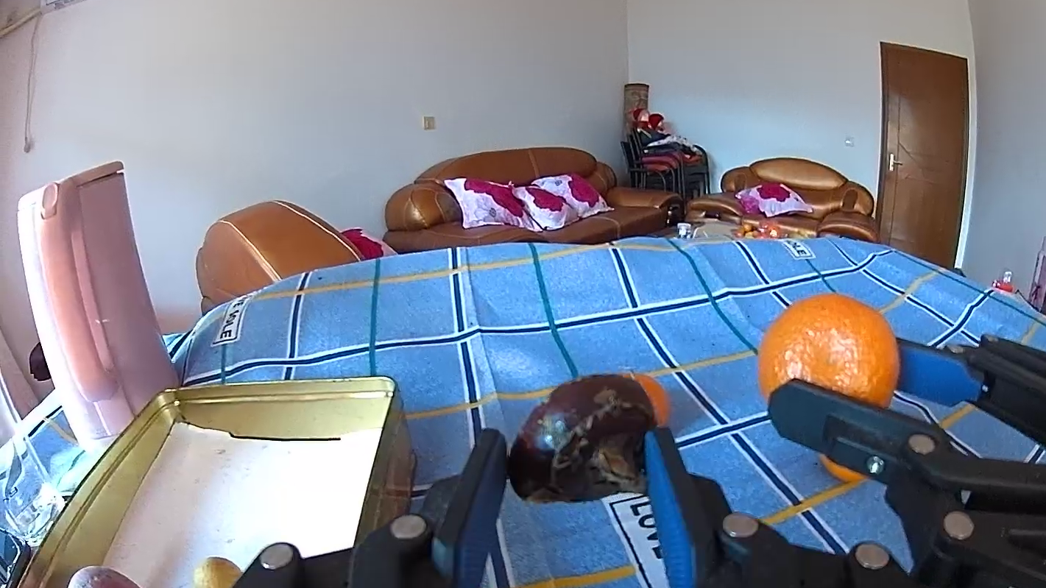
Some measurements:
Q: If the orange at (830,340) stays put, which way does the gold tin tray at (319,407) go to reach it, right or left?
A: right
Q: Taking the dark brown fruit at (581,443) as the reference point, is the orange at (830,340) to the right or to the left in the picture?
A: right
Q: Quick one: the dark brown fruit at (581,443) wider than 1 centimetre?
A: Yes.
